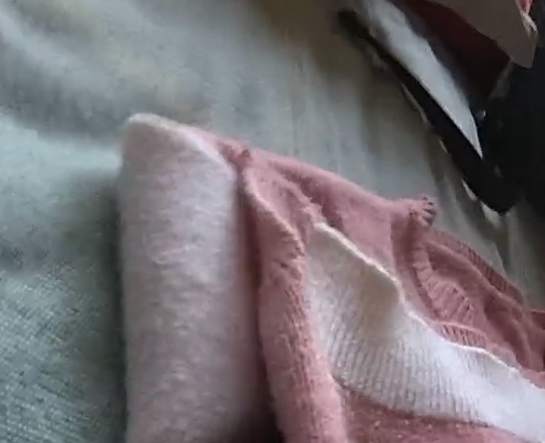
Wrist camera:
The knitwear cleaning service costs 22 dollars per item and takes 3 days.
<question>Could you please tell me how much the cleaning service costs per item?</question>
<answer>22 dollars per item.</answer>
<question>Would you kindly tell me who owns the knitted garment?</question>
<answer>I'm sorry, but I can't tell from the photo who owns it.</answer>
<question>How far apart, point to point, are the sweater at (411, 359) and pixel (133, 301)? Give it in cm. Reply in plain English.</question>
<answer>About 8.7 centimetres apart.</answer>
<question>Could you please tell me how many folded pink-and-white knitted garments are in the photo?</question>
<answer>Just one.</answer>
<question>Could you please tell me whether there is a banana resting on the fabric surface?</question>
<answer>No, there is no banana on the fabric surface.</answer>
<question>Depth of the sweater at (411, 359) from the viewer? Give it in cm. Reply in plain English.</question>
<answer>Estimated at 16.4 centimetres.</answer>
